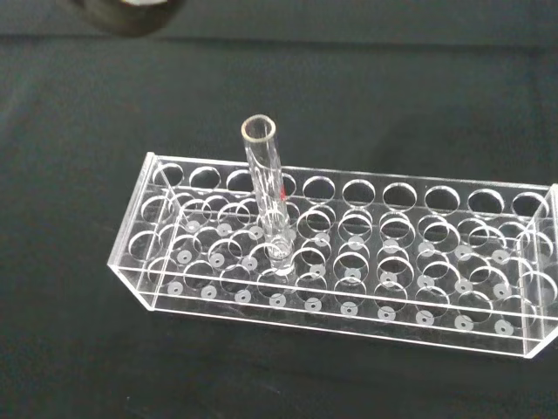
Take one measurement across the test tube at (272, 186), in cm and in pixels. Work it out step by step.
Real size ≈ 1.5 cm
Edges: (254, 190), (283, 184)
Size in the image = sqrt((283 - 254)^2 + (190 - 184)^2) = 30 px
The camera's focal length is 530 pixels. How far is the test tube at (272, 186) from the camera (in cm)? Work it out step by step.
Depth = focal length * real size / size in the image = 530 * 1.5 / 30 = 26.5 cm
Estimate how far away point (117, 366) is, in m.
0.347
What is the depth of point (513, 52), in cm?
45.9
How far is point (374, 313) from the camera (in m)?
0.346
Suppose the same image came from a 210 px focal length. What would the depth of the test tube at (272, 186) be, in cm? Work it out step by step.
Depth = focal length * real size / size in the image = 210 * 1.5 / 30 = 10.5 cm
